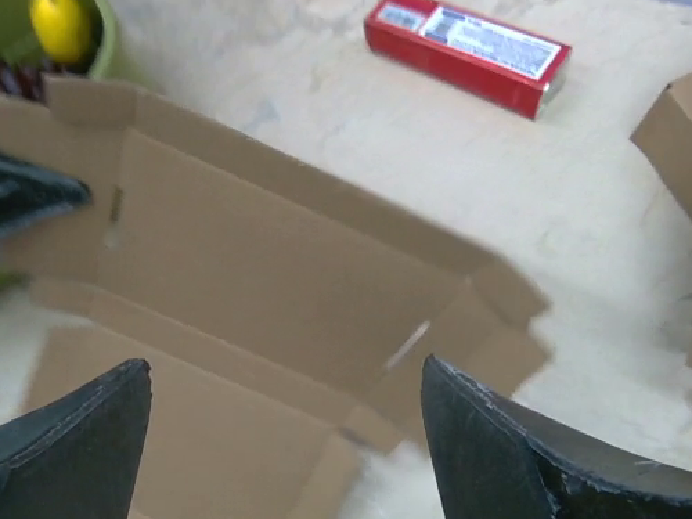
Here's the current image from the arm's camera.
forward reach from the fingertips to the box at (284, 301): 134 mm
